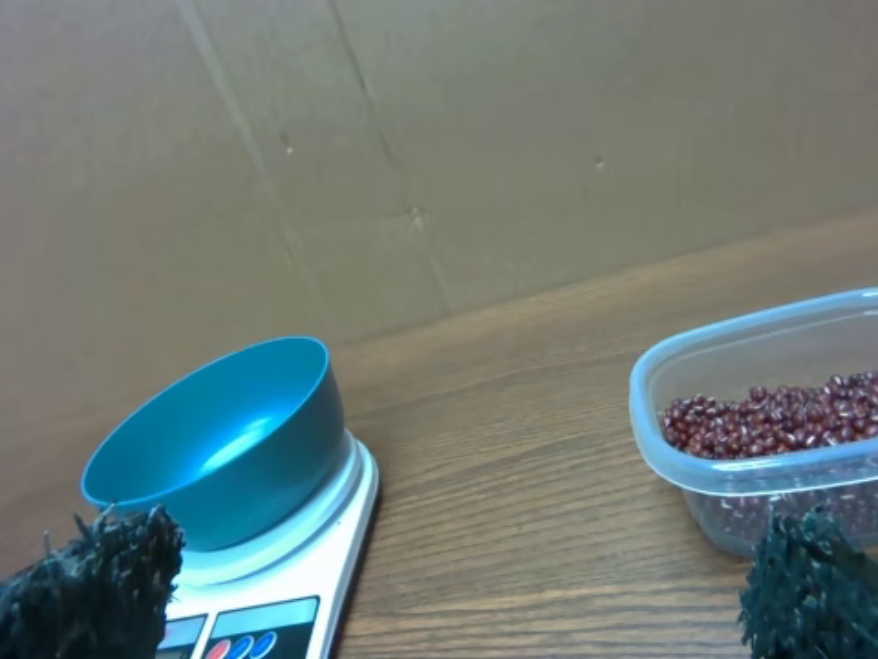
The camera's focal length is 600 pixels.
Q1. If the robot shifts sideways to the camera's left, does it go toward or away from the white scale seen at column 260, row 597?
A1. toward

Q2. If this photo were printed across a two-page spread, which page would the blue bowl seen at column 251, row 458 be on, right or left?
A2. left

